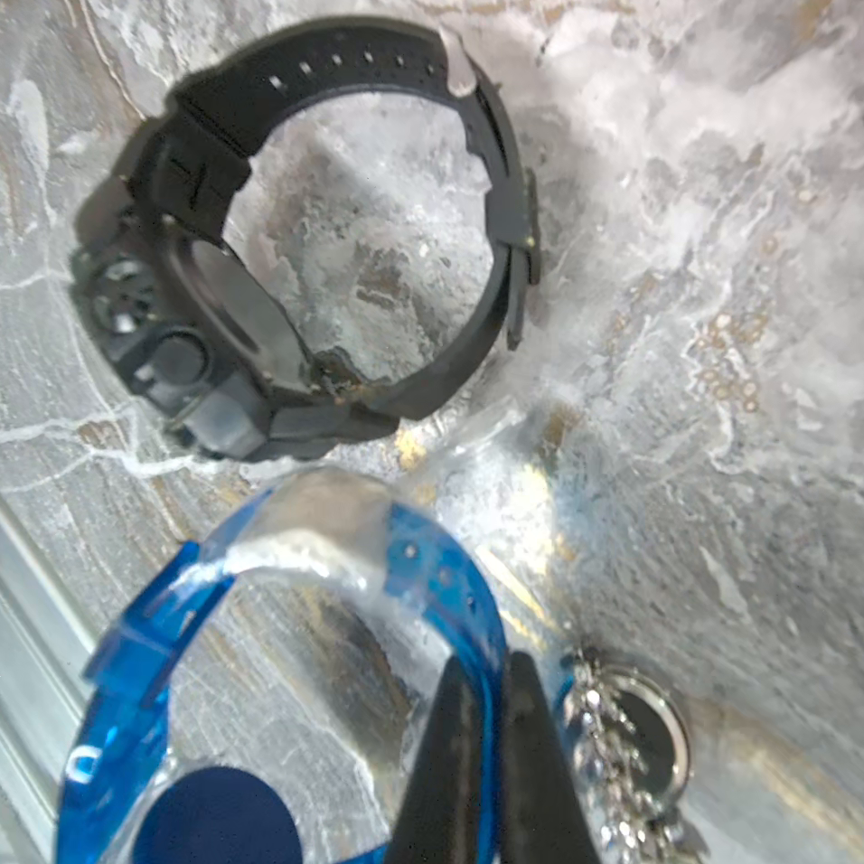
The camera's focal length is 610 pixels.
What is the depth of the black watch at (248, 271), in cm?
9.7
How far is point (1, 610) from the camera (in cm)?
17.9
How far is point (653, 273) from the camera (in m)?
0.12
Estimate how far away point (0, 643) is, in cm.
17.9
